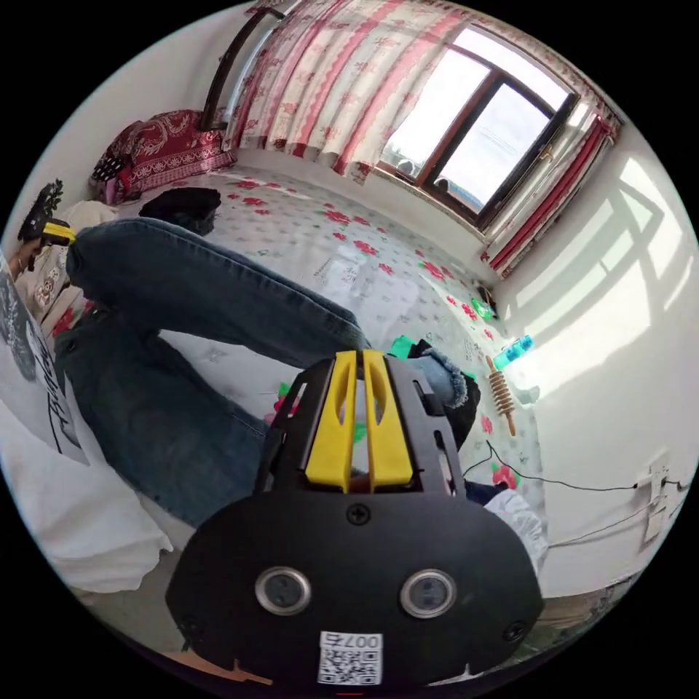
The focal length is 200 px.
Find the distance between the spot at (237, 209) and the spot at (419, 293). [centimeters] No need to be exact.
About 124 cm apart.
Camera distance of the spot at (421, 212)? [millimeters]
That's 1473 mm.
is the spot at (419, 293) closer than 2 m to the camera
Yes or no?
Yes.
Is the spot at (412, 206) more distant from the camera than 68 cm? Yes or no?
Yes.
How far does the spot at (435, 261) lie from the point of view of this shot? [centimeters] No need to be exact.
Its depth is about 161 cm.
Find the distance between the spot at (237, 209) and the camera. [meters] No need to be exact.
Somewhere near 0.94 m.
